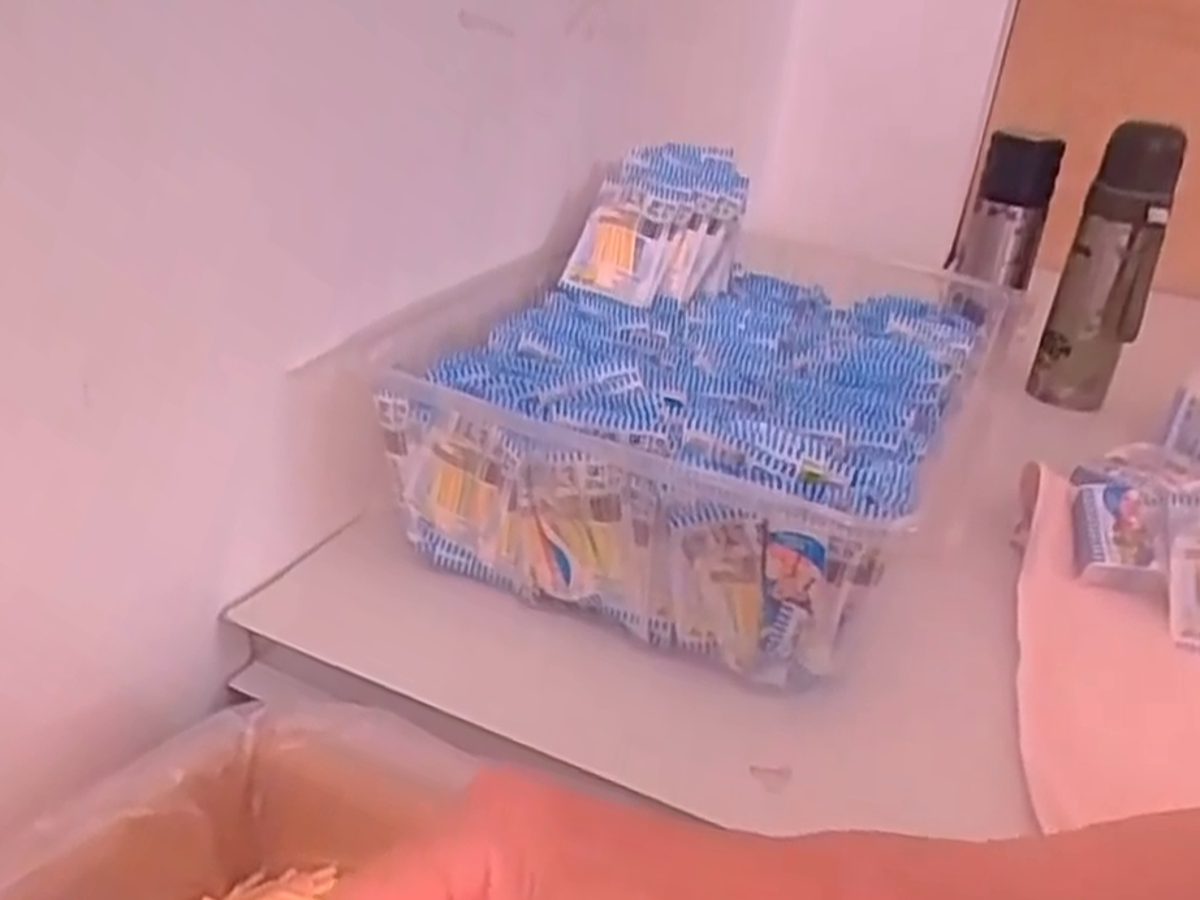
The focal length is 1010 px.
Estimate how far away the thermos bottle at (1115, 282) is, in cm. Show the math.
Opposite edges: (1160, 123), (1068, 409)
Real size: about 26.5 cm
Apparent size = sqrt((1160 - 1068)^2 + (409 - 123)^2) = 300 px
Depth = focal length * real size / apparent size = 1010 * 26.5 / 300 = 89.2 cm
